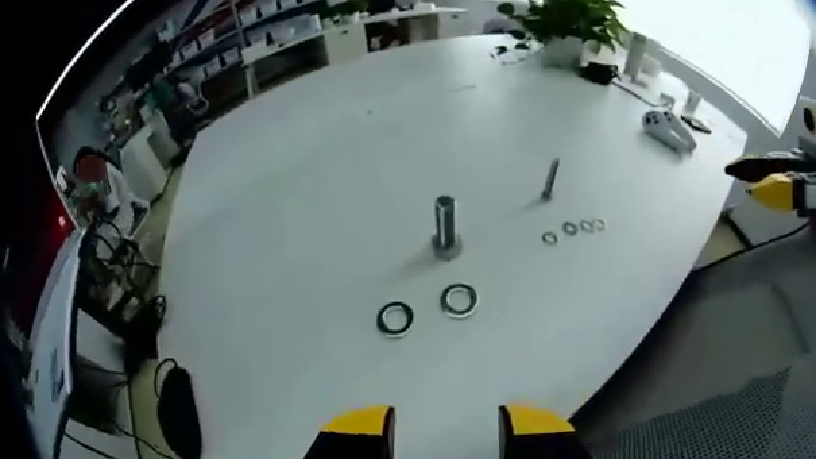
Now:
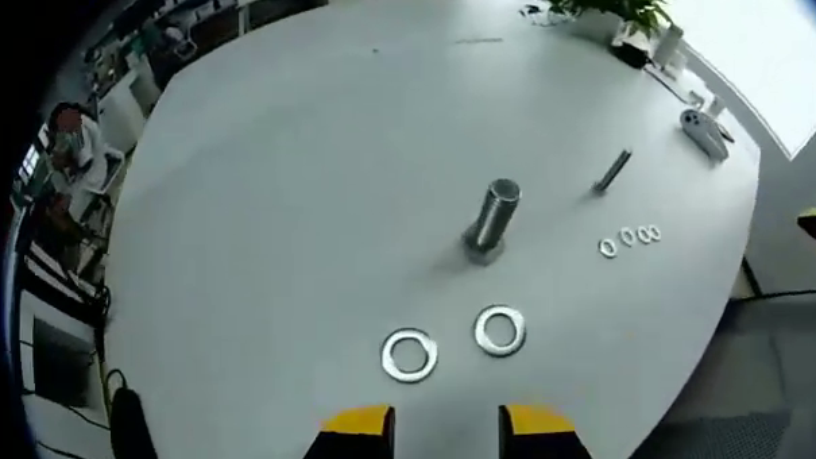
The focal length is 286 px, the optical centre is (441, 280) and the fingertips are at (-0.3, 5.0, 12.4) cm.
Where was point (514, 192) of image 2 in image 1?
[450, 203]
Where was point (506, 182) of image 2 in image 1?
[446, 197]
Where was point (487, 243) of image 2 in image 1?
[447, 242]
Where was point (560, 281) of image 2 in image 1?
[508, 265]
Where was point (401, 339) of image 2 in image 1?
[389, 311]
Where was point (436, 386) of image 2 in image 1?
[414, 339]
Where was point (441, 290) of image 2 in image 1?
[417, 277]
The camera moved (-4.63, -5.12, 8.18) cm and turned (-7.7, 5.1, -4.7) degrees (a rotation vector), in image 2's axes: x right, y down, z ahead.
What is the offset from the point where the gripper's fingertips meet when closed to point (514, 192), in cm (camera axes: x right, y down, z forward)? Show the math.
Match in image 1: (450, 203)
Lens distortion: small
With the camera's turn undone = (450, 203) rotated by (7.7, -5.1, 4.7) degrees = (433, 160)
Disparity in x = 433 − 514 = -81 px
Pixels from centre = 433 − 441 = -8 px
Depth = (focal length × move right − pixels from centre × move ahead) ÷ disparity = (286 × (-4.63) − (-8) × 8.18) ÷ (-81) = (-1324.18 − (-65.44)) ÷ (-81) = -1258.74 ÷ (-81) = 15.5 cm
Right of the camera ≈ 4.2 cm
Down from the camera ≈ -5.0 cm
Offset = (right, down, depth) − fingertips = (4.2, -5.0, 15.5) − (-0.3, 5.0, 12.4) = (4.5, -10.0, 3.1) cm
Would the fingertips close on that exact spot? no
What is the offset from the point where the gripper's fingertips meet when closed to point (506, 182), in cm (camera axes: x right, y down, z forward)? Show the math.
Match in image 1: (446, 197)
Lens distortion: small
With the camera's turn undone = (446, 197) rotated by (7.7, -5.1, 4.7) degrees = (429, 153)
Disparity in x = 429 − 506 = -77 px
Pixels from centre = 429 − 441 = -12 px
Depth = (focal length × move right − pixels from centre × move ahead) ÷ disparity = (286 × (-4.63) − (-12) × 8.18) ÷ (-77) = (-1324.18 − (-98.16)) ÷ (-77) = -1226.02 ÷ (-77) = 15.9 cm
Right of the camera ≈ 3.8 cm
Down from the camera ≈ -5.7 cm
Offset = (right, down, depth) − fingertips = (3.8, -5.7, 15.9) − (-0.3, 5.0, 12.4) = (4.1, -10.7, 3.5) cm
Would the fingertips close on that exact spot? no
